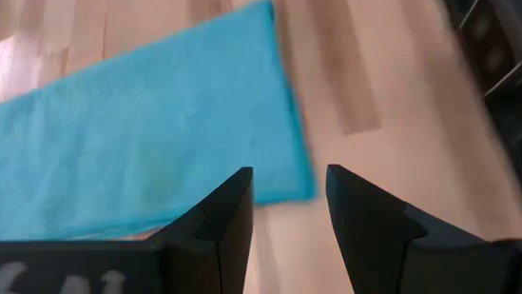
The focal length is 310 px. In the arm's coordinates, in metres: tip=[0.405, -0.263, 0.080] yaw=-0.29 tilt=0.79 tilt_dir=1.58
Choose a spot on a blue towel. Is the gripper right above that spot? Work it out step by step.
Blue towel: pixel (92, 157)
Spot straight below the gripper: (316, 210)
Error right in the image ≈ -0.175 m
Error up in the image ≈ 0.049 m
Image right, in the arm's axes = (cos(yaw), sin(yaw)) = (cos(-0.29), sin(-0.29)) = (0.958, -0.286)
Image up, in the arm's axes = (-sin(yaw), cos(yaw)) = (0.286, 0.958)
Move = error right × image right + error up × image up = -0.175 × (0.958, -0.286) + 0.049 × (0.286, 0.958) = (-0.154, 0.097) m
Goal = tip + move = (0.405, -0.263) + (-0.154, 0.097) = (0.251, -0.166) m
Distance to move = √((-0.154)² + 0.097²) = 0.182 m
Lined up (within 0.02 m)? 0.182 ≥ 0.02, so no
